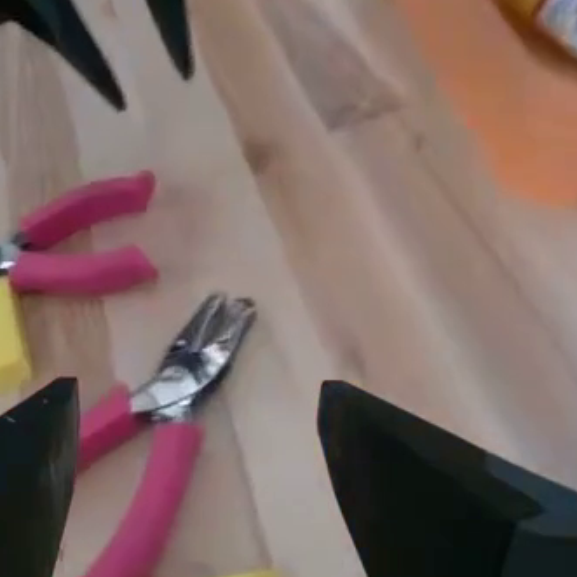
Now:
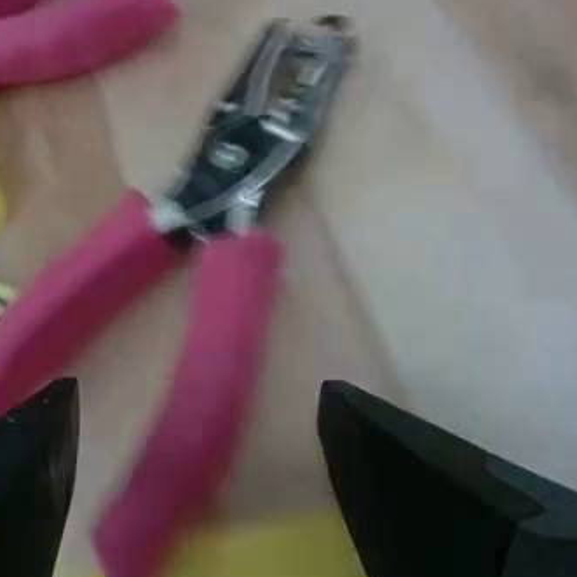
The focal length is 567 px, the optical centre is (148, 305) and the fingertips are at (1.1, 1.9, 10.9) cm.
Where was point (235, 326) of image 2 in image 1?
[172, 475]
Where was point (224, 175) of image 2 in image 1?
[173, 382]
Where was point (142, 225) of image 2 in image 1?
[124, 408]
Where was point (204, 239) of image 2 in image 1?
[159, 420]
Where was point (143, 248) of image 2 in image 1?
[123, 420]
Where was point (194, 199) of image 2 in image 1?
[155, 394]
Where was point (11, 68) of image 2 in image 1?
[50, 284]
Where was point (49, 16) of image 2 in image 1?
[80, 260]
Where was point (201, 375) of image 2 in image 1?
[149, 500]
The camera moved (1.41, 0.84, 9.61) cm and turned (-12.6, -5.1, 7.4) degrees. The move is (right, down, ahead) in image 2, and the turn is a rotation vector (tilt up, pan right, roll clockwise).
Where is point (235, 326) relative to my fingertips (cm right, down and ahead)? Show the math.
Match in image 1: (172, 475)
Lens distortion: small
Corrected for the turn = (172, 475) rotated by (12.6, 5.1, -7.4) degrees = (234, 339)
Parallax in y = 339 - 326 = 13 px
Pixels from centre = 339 - 305 = 34 px
Depth = (focal length * move down - pixels from centre * move ahead) / parallax = (567 * 0.84 - 34 * 9.61) / 13 = (476.28 - 326.74) / 13 = 149.54 / 13 = 11.5 cm
Right of the camera = (x - centre x) * depth / focal length = (235 - 148) * 11.5 / 567 = 1.8 cm
Down from the camera = (y - centre y) * depth / focal length = (326 - 305) * 11.5 / 567 = 0.4 cm
Offset = (right, down, depth) - fingertips = (1.8, 0.4, 11.5) - (1.1, 1.9, 10.9) = (0.7, -1.5, 0.6) cm
Would closing now pinch that exact spot? maybe
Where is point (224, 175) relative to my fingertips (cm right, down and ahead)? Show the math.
Match in image 1: (173, 382)
Lens distortion: small
Corrected for the turn = (173, 382) rotated by (12.6, 5.1, -7.4) degrees = (225, 250)
Parallax in y = 250 - 175 = 75 px
Pixels from centre = 250 - 305 = -55 px
Depth = (focal length * move down - pixels from centre * move ahead) / parallax = (567 * 0.84 - (-55) * 9.61) / 75 = (476.28 - (-528.55)) / 75 = 1004.83 / 75 = 13.4 cm
Right of the camera = (x - centre x) * depth / focal length = (224 - 148) * 13.4 / 567 = 1.8 cm
Down from the camera = (y - centre y) * depth / focal length = (175 - 305) * 13.4 / 567 = -3.1 cm
Offset = (right, down, depth) - fingertips = (1.8, -3.1, 13.4) - (1.1, 1.9, 10.9) = (0.7, -5.0, 2.5) cm
Would closing now pinch that exact spot? no
